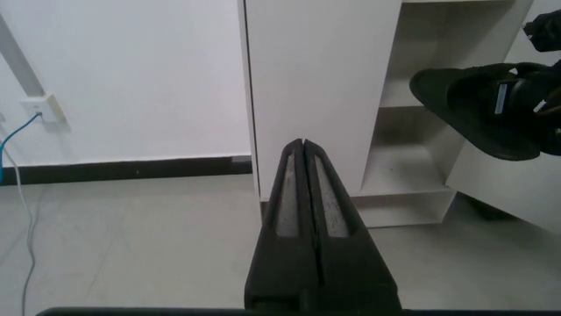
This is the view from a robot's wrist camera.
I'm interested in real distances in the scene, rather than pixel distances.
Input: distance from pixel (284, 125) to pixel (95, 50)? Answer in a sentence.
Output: The 3D distance between pixel (284, 125) and pixel (95, 50) comes to 44.9cm.
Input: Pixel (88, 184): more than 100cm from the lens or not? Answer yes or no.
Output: No
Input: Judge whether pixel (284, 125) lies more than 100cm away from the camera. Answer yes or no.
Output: No
